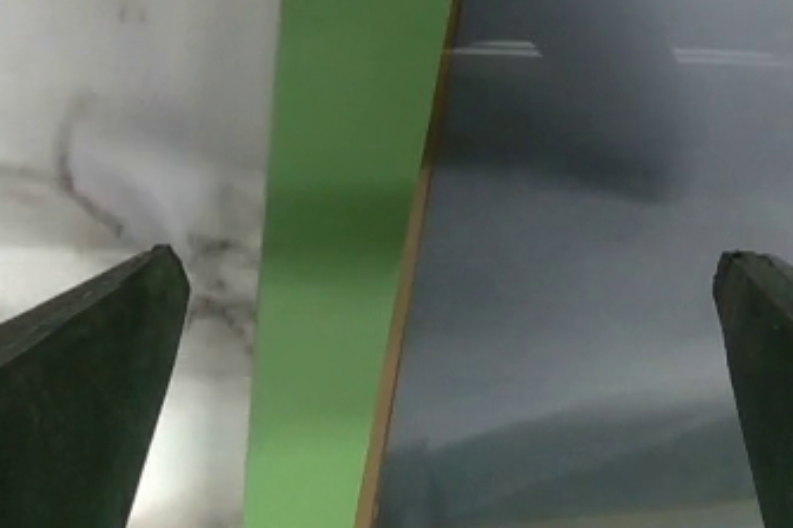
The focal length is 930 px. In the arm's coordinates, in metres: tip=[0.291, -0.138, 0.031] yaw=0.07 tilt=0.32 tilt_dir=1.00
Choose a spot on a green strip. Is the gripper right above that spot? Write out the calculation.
Green strip: pixel (372, 55)
Where the gripper would land: (442, 218)
Offset right in the picture ≈ -0.010 m
Offset up in the picture ≈ 0.041 m
Picture right, in the arm's axes = (cos(yaw), sin(yaw)) = (cos(0.07), sin(0.07)) = (0.998, 0.070)
Picture up, in the arm's axes = (-sin(yaw), cos(yaw)) = (-0.070, 0.998)
Move = offset right × picture right + offset up × picture up = -0.010 × (0.998, 0.070) + 0.041 × (-0.070, 0.998) = (-0.013, 0.040) m
Target = tip + move = (0.291, -0.138) + (-0.013, 0.040) = (0.278, -0.098) m
Length of the move = √((-0.013)² + 0.040²) = 0.042 m
Lined up (within 0.02 m)? 0.042 ≥ 0.02, so no
